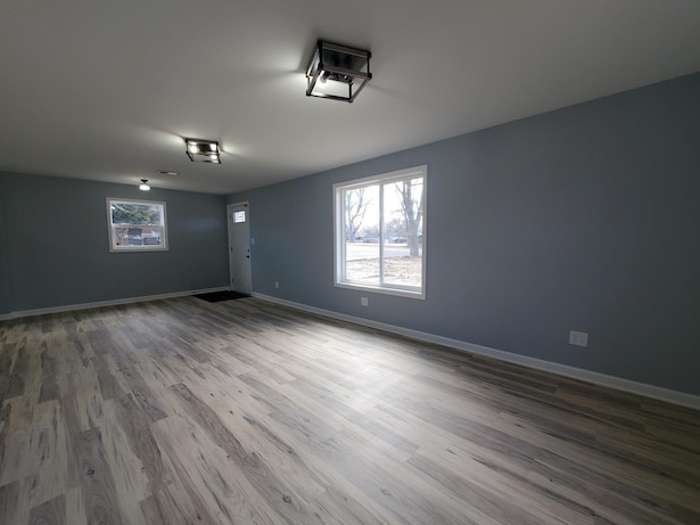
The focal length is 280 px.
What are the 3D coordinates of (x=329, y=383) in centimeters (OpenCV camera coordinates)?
(-19, 110, 258)

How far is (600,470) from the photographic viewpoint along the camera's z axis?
1.61 metres

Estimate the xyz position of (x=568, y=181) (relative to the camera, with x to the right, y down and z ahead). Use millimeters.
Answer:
(1972, -732, 2587)

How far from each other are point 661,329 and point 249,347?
388 cm

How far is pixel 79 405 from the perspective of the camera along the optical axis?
7.26ft

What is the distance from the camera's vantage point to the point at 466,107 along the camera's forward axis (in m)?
2.52

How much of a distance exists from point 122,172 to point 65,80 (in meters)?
3.25

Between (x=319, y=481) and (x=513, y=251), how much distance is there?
104 inches

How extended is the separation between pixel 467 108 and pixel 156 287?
266 inches

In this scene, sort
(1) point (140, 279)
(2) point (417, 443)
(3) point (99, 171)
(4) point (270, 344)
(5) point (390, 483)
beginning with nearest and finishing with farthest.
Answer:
1. (5) point (390, 483)
2. (2) point (417, 443)
3. (4) point (270, 344)
4. (3) point (99, 171)
5. (1) point (140, 279)

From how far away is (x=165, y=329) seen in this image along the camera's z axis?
411 centimetres

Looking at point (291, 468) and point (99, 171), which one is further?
point (99, 171)

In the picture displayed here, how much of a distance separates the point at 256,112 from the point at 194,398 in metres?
2.55

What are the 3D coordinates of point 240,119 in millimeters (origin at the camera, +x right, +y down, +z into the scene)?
(-1057, -1383, 2692)

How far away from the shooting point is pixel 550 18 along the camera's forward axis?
1.52 m

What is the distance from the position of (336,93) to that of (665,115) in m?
2.51

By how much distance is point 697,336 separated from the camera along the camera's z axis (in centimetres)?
215

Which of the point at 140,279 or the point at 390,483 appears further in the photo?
the point at 140,279

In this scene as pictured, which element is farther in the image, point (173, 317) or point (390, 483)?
point (173, 317)

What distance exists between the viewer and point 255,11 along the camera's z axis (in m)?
1.42

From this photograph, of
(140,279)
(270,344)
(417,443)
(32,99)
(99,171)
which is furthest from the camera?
(140,279)

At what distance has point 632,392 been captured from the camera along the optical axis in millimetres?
2381

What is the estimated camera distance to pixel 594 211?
8.14ft
